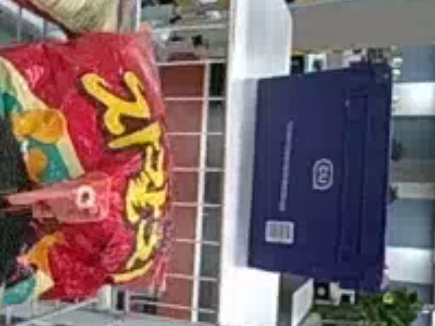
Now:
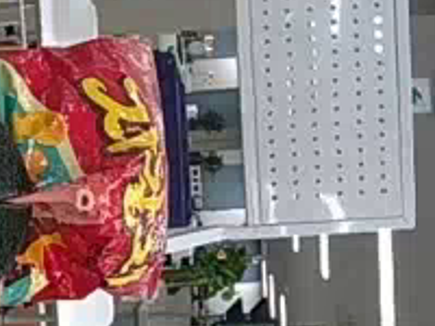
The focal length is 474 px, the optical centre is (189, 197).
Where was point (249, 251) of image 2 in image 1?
[420, 297]
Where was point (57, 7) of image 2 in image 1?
[253, 9]
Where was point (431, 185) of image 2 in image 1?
out of view
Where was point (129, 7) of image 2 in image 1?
[324, 18]
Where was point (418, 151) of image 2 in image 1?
out of view
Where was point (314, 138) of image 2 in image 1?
out of view
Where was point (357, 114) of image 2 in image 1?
out of view
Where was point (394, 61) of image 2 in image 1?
out of view
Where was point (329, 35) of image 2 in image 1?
out of view
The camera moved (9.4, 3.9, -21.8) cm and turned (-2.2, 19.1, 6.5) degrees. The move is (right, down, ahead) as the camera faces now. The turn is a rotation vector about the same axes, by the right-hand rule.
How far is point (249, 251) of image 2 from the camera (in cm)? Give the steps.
Same point in image 1: (420, 297)
Lens distortion: small
With the camera's turn undone = (420, 297) rotated by (2.2, -19.1, -6.5) degrees = (253, 254)
Shift in x = 253 - 249 = 4 px, too small to triangulate
Depth by eye ≈ 852.0 cm
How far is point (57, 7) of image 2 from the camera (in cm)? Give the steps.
Same point in image 1: (253, 9)
Lens distortion: small
With the camera's turn undone = (253, 9) rotated by (2.2, -19.1, -6.5) degrees = (70, -13)
Shift in y = -13 - 7 = -20 px
Pixels from centre = -13 - 197 = -210 px
Depth = (focal length × move down - pixels from centre × move ahead) / shift = (474 × 3.9 - (-210) × (-21.8)) / (-20) = (1848.6 - 4578) / (-20) = -2729.4 / (-20) = 136.5 cm
